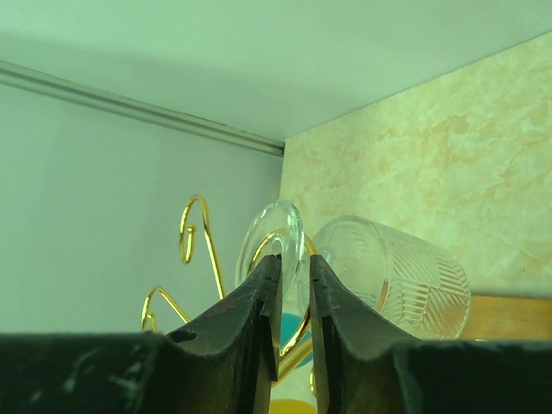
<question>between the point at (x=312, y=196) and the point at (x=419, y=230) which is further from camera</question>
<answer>the point at (x=312, y=196)</answer>
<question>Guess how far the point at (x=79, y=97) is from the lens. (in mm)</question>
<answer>714 millimetres</answer>
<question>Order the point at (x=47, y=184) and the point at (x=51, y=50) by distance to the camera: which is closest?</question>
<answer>the point at (x=51, y=50)</answer>
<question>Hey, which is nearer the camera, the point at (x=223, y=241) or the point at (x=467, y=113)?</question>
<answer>the point at (x=467, y=113)</answer>
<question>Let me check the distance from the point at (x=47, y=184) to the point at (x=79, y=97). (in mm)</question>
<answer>169 millimetres</answer>
